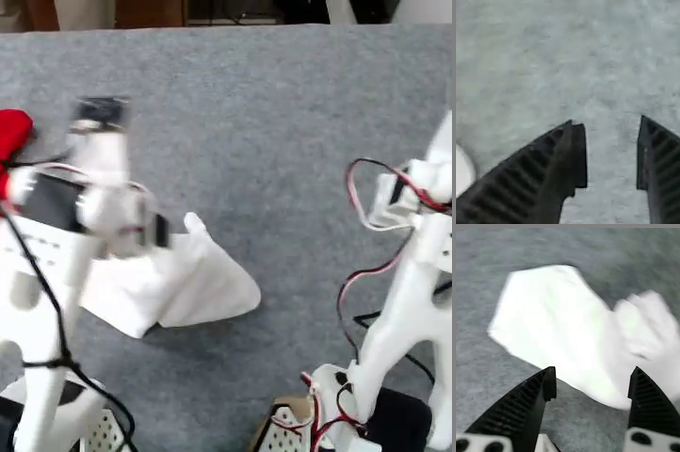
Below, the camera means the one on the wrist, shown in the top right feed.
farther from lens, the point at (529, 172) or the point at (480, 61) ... point at (480, 61)
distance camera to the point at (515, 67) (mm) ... 283
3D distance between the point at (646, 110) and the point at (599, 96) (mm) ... 29
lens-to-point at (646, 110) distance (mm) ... 275
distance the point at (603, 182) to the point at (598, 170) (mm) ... 8
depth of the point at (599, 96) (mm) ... 278
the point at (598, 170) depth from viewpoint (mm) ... 288
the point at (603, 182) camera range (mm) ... 289
